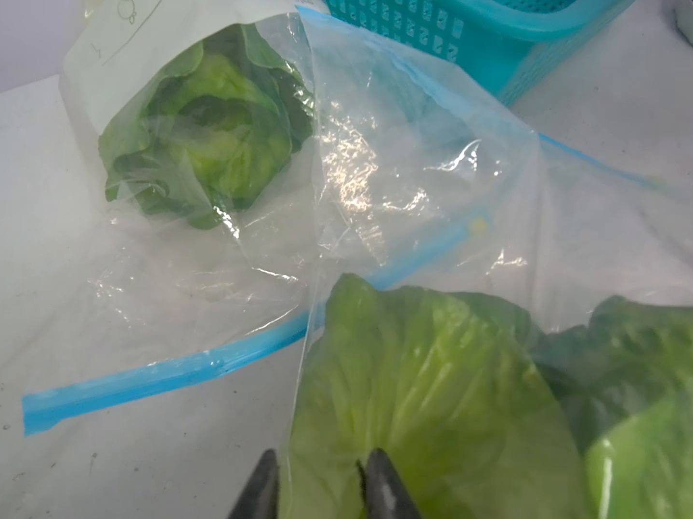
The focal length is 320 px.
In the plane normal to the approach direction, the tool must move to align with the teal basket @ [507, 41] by 88 millimetres to the right and 117 millimetres up.
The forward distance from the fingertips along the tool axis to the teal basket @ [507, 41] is 132 millimetres.
